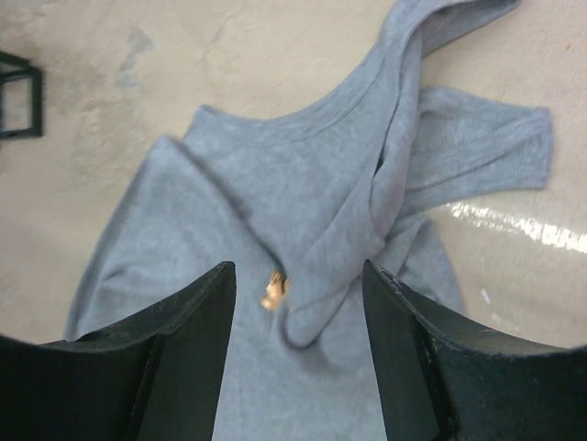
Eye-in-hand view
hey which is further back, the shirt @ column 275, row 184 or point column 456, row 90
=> The shirt @ column 275, row 184.
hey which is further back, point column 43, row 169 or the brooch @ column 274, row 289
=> Point column 43, row 169.
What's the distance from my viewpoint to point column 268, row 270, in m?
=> 0.260 m.
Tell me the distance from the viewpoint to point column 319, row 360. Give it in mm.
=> 233 mm.
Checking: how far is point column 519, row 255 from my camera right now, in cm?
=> 22.5 cm.
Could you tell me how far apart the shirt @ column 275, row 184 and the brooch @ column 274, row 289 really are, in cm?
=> 8.0 cm.
